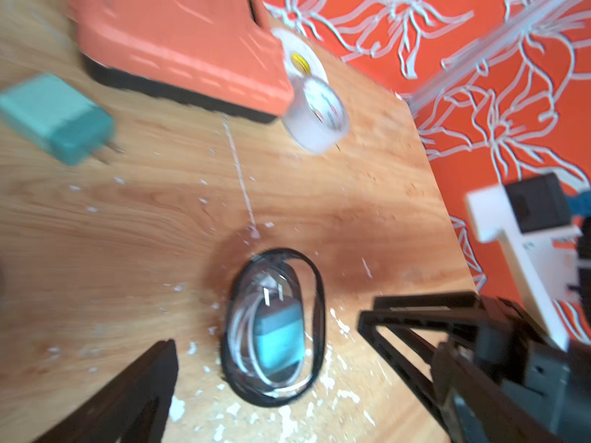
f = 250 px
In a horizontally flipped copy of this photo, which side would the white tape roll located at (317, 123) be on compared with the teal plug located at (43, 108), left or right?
left
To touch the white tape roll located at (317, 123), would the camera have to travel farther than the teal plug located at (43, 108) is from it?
yes
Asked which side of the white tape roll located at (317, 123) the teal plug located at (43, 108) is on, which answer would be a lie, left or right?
right
